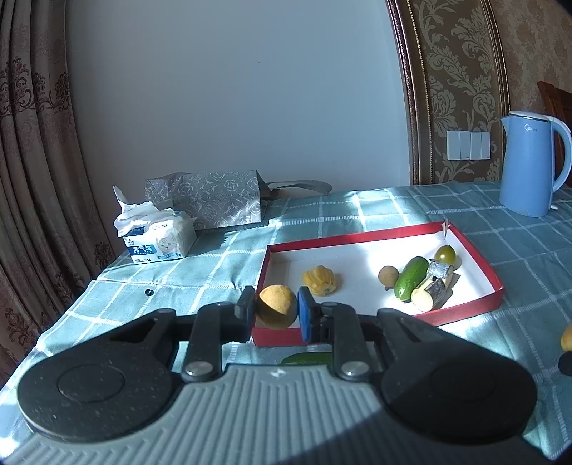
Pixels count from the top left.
Which one is farther, camera-wise: the table near <200, 264> or the box near <464, 311>?
Answer: the table
How far away from the viewer does the small round yellow fruit near <278, 310> sit? (in cm)
Answer: 12.5 cm
how far away is the point at <263, 426> from the camera in this shot
(in cm)
Answer: 4.3 cm
Is it the point at <299, 239> or the point at <181, 188> that's closer to the camera?
Answer: the point at <299, 239>
